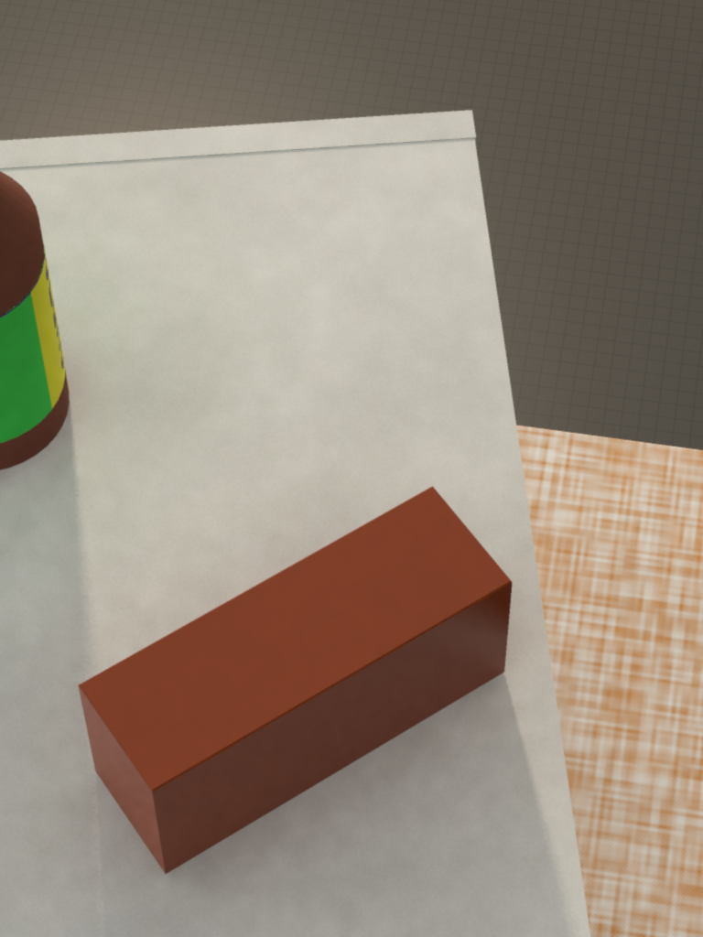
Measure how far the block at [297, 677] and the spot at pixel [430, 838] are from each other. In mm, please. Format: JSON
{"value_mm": 71}
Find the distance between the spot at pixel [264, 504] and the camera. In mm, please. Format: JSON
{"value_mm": 806}
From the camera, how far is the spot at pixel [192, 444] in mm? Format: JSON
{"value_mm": 820}
